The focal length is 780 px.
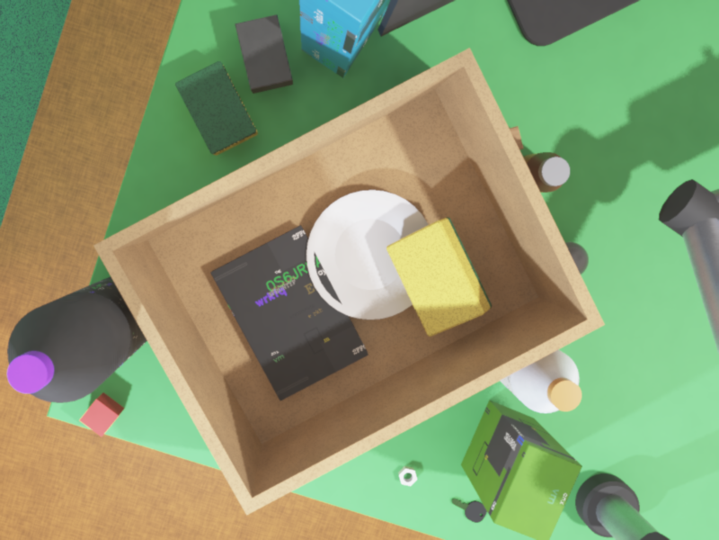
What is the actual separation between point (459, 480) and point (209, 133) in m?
0.507

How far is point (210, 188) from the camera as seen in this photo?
0.738 meters

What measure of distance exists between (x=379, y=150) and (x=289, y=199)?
0.119m

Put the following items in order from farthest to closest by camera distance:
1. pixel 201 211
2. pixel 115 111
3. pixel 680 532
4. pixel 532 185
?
pixel 115 111 > pixel 680 532 > pixel 201 211 > pixel 532 185

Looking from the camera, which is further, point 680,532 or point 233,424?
point 680,532

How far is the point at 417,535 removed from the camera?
169.9 cm

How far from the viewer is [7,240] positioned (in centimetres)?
158.0

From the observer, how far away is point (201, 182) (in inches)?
35.59

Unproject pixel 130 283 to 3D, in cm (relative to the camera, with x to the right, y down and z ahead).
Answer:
(-21.7, 1.2, 74.3)

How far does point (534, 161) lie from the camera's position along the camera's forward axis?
852 millimetres

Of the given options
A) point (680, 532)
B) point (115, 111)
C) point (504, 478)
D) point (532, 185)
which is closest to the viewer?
point (532, 185)

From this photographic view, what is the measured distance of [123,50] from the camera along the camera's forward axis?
155.9cm

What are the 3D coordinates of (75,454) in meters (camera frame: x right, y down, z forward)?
(-0.590, 0.384, 1.632)

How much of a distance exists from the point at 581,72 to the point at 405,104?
211 millimetres

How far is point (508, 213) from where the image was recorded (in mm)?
872

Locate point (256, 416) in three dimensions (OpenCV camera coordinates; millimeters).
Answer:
(-122, 174, 932)

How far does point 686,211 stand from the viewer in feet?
2.564

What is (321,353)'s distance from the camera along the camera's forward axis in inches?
35.95

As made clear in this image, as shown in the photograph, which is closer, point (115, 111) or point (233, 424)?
point (233, 424)

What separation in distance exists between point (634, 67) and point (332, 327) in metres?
0.467

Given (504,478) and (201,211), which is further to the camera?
(201,211)

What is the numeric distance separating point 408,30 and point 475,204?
21.6 cm

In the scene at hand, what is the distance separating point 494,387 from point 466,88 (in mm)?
372
